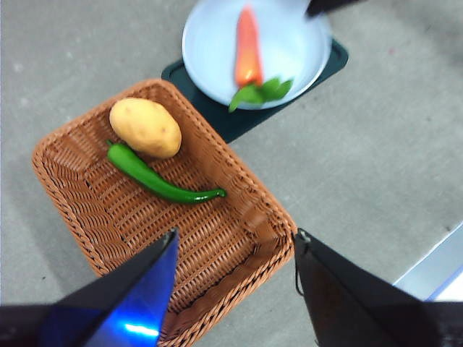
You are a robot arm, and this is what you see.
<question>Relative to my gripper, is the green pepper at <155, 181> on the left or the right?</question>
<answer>Left.</answer>
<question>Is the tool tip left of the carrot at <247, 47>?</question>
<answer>Yes.</answer>
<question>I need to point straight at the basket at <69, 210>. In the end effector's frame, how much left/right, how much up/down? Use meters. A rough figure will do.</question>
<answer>0.19 meters left and 0.09 meters down.</answer>
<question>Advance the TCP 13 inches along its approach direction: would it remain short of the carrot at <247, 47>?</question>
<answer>Yes.</answer>
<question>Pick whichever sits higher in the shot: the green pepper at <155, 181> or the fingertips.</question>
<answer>The green pepper at <155, 181>.</answer>
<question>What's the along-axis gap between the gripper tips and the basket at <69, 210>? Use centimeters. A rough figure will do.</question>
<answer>22 centimeters.</answer>
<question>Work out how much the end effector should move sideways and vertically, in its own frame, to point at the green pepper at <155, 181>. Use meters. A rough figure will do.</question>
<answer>0.10 meters left and 0.08 meters down.</answer>
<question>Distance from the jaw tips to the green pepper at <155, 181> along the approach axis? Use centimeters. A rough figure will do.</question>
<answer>27 centimeters.</answer>
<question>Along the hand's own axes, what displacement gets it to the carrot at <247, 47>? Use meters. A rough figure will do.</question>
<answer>0.02 meters right, 0.08 meters up and 0.44 meters forward.</answer>
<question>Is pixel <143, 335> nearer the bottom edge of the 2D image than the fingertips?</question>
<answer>Yes.</answer>
